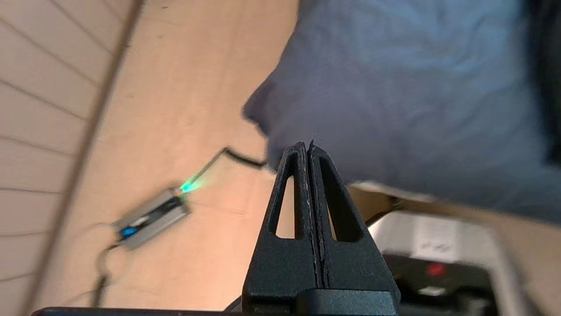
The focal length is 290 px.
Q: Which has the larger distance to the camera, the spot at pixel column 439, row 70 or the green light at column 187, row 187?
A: the green light at column 187, row 187
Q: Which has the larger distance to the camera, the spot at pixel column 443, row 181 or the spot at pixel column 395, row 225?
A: the spot at pixel column 395, row 225
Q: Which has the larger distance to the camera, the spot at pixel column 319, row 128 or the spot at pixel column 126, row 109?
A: the spot at pixel column 126, row 109
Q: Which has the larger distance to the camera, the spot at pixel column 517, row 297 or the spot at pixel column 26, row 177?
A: the spot at pixel column 26, row 177
